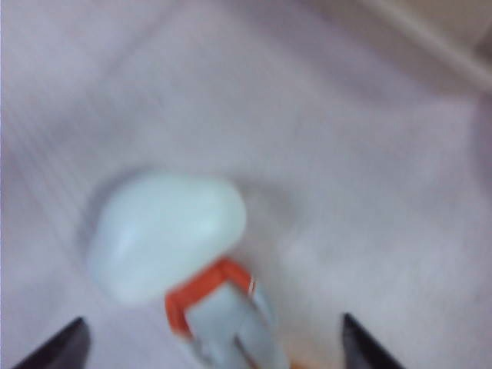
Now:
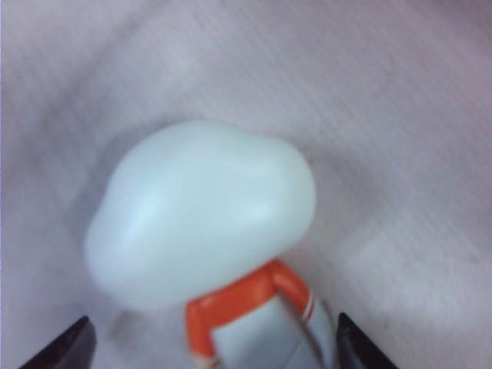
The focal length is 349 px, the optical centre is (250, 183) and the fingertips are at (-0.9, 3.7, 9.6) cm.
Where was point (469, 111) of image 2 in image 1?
[356, 148]
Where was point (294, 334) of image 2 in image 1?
[241, 306]
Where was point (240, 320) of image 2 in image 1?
[202, 301]
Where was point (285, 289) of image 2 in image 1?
[232, 277]
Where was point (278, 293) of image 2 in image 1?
[228, 280]
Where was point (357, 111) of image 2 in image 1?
[277, 152]
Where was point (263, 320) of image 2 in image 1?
[218, 299]
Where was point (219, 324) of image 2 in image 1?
[189, 304]
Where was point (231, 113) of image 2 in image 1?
[186, 159]
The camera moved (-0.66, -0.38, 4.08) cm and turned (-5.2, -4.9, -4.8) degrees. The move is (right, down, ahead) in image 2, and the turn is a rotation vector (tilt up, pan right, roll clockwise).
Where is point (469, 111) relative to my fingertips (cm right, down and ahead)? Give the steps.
In image 1: (356, 148)
Lens distortion: small
Corrected for the turn = (356, 148) rotated by (5.2, 4.9, 4.8) degrees = (395, 125)
Parallax in x = 395 − 469 = -74 px
Pixels from centre = 395 − 250 = 145 px
Depth = (focal length × move right − pixels from centre × move ahead) ÷ parallax = (349 × (-0.66) − 145 × 4.08) ÷ (-74) = (-230.34 − 591.6) ÷ (-74) = -821.94 ÷ (-74) = 11.1 cm
Right of the camera = (x − centre x) × depth ÷ focal length = (469 − 250) × 11.1 ÷ 349 = 7.0 cm
Down from the camera = (y − centre y) × depth ÷ focal length = (111 − 183) × 11.1 ÷ 349 = -2.3 cm
Offset = (right, down, depth) − fingertips = (7.0, -2.3, 11.1) − (-0.9, 3.7, 9.6) = (7.9, -6.0, 1.5) cm
Between the fingers? no
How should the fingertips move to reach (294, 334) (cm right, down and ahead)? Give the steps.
In image 1: (241, 306)
Lens distortion: small
Corrected for the turn = (241, 306) rotated by (5.2, 4.9, 4.8) degrees = (262, 272)
Parallax in y = 272 − 334 = -62 px
Pixels from centre = 272 − 183 = 89 px
Depth = (focal length × move down − pixels from centre × move ahead) ÷ parallax = (349 × (-0.38) − 89 × 4.08) ÷ (-62) = (-132.62 − 363.12) ÷ (-62) = -495.74 ÷ (-62) = 8.0 cm
Right of the camera = (x − centre x) × depth ÷ focal length = (294 − 250) × 8.0 ÷ 349 = 1.0 cm
Down from the camera = (y − centre y) × depth ÷ focal length = (334 − 183) × 8.0 ÷ 349 = 3.5 cm
Offset = (right, down, depth) − fingertips = (1.0, 3.5, 8.0) − (-0.9, 3.7, 9.6) = (1.9, -0.2, -1.6) cm
Between the fingers? maybe
